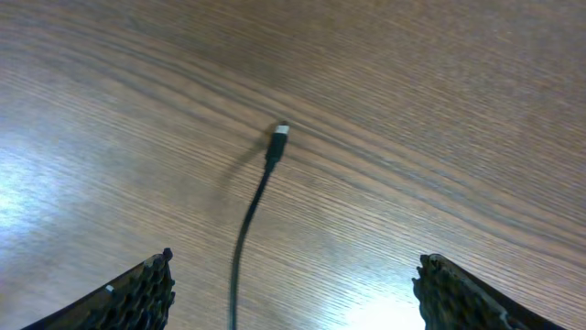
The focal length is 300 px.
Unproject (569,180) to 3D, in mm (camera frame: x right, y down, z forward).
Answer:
(184, 11, 194)

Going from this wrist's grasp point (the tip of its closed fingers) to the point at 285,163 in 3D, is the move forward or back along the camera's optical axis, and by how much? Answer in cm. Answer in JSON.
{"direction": "forward", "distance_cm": 10.6}

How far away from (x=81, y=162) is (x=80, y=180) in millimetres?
13

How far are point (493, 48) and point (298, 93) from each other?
0.129 metres

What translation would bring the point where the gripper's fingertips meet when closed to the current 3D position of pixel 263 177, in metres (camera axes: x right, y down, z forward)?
(-0.018, -0.026, 0.108)

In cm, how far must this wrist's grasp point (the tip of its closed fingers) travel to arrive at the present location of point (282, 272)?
12.0

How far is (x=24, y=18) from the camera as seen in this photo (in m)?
0.202

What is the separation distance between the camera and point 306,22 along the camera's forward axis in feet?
0.634

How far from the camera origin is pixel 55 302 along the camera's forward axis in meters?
0.217

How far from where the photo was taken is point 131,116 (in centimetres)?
20.3

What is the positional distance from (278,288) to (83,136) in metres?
0.173

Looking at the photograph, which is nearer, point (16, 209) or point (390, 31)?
point (390, 31)

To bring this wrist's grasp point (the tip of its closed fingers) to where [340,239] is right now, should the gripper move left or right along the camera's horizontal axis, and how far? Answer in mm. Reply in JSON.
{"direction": "right", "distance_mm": 34}

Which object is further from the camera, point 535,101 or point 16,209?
point 16,209

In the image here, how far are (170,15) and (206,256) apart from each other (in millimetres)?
166

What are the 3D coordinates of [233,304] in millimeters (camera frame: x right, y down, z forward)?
(-40, 100, 211)

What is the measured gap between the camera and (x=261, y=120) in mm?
200

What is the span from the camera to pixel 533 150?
0.193 metres

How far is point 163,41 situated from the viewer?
0.198 meters

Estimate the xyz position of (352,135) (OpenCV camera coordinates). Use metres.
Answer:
(0.041, -0.019, 0.198)

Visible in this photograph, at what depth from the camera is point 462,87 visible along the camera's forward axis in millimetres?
192

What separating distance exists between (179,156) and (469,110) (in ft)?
0.641

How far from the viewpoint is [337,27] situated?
193mm
